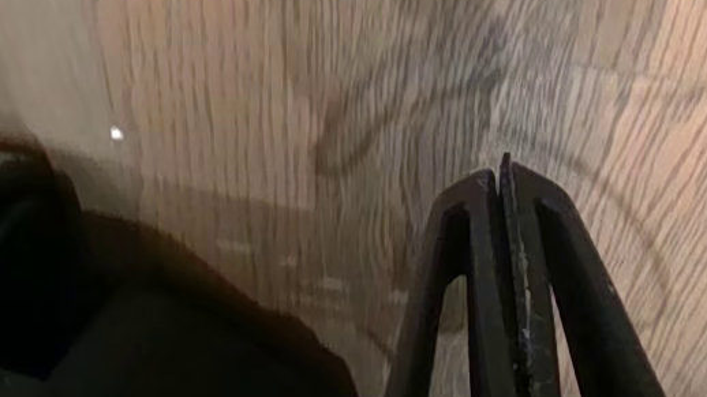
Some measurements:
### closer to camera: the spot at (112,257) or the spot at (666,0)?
spot at (666,0)

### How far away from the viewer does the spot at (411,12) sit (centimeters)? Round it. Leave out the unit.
43

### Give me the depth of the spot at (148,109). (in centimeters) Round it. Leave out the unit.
51

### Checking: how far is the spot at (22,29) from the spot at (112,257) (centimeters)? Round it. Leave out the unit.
17

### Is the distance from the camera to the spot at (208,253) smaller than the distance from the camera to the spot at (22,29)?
No

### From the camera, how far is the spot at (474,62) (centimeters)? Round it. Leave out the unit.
44

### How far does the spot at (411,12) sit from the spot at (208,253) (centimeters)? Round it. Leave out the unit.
23

